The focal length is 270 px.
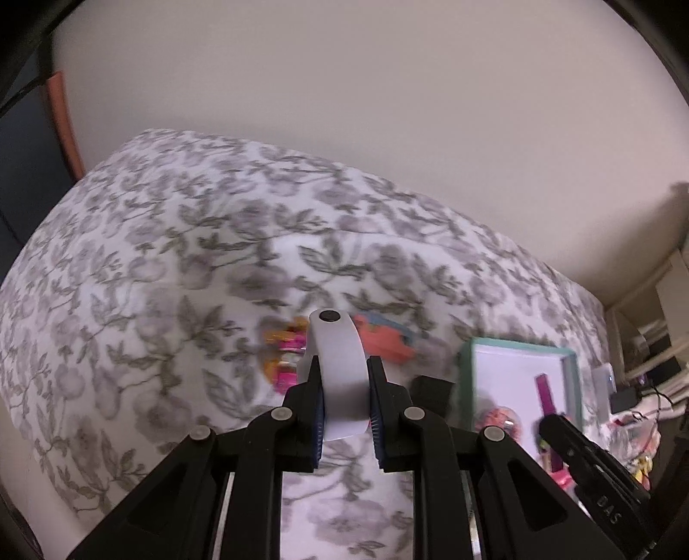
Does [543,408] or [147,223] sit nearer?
[543,408]

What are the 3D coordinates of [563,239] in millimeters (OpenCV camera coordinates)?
(456, -117, 398)

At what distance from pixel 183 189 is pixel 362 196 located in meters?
0.30

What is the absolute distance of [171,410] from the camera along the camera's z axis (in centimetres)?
20.9

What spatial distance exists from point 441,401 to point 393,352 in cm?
7.2

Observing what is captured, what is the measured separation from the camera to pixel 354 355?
0.10 m

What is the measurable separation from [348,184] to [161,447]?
45.2 cm

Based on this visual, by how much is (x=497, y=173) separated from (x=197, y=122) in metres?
0.65

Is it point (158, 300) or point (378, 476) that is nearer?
point (378, 476)

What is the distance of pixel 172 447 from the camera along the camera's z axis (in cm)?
19.0

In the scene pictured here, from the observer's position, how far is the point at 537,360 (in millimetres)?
310

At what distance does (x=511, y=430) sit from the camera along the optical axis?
0.741ft

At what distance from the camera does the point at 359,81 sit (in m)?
0.33

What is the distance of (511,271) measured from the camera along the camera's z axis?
1.283 ft

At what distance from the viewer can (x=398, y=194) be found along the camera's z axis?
1.401ft

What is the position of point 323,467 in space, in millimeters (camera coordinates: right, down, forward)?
(-19, 163, 214)

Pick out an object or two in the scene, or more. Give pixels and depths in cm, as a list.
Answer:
- black block [432,390]: 24.2 cm

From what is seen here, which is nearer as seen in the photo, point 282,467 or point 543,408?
point 282,467
